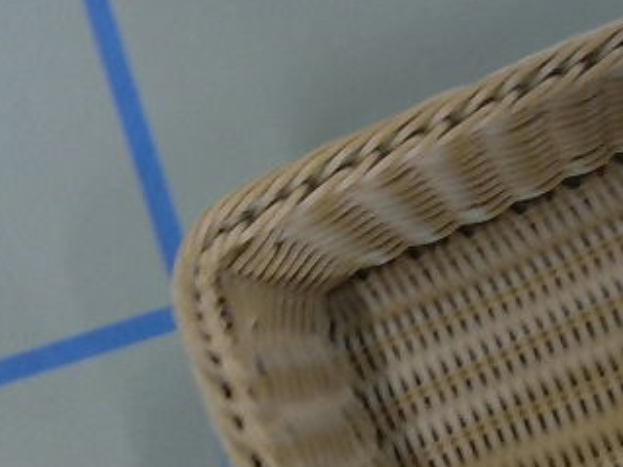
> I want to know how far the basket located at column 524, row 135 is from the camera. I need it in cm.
About 29.1 cm.
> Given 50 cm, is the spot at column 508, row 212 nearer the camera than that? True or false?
true
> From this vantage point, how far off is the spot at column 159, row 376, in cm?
Maybe 35.3 cm.
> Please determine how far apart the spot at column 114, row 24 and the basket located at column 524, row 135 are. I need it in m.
Estimated: 0.173 m.
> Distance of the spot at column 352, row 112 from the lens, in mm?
I'd say 350 mm.
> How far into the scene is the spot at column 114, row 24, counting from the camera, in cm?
The depth is 37.0 cm.
